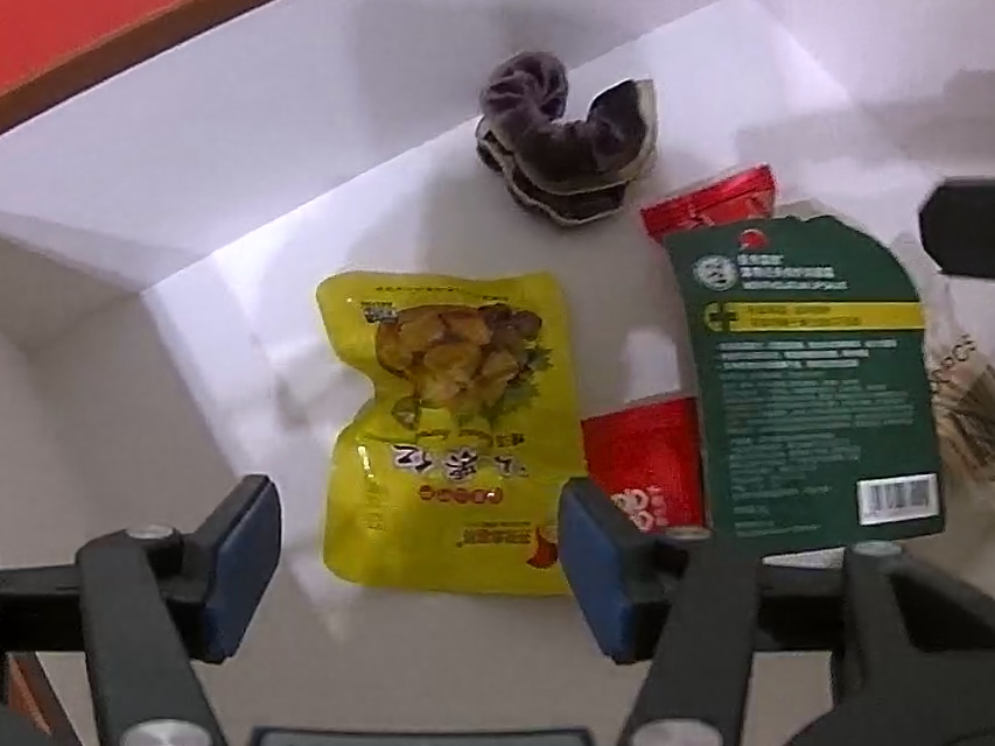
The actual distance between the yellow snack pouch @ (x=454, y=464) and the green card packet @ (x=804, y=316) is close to 12 centimeters.
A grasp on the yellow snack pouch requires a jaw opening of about 7 centimeters.
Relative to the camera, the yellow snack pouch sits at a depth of 25 centimeters.
